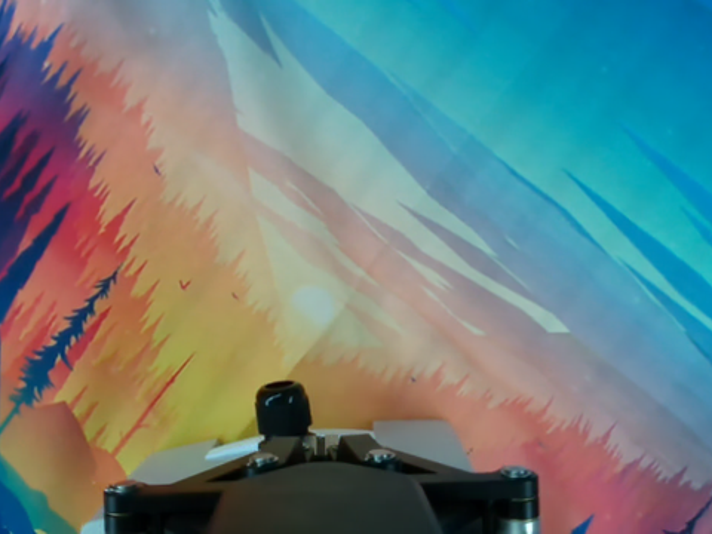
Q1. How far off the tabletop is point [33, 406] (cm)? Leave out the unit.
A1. 0.0

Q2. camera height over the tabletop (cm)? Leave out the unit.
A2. 35.0

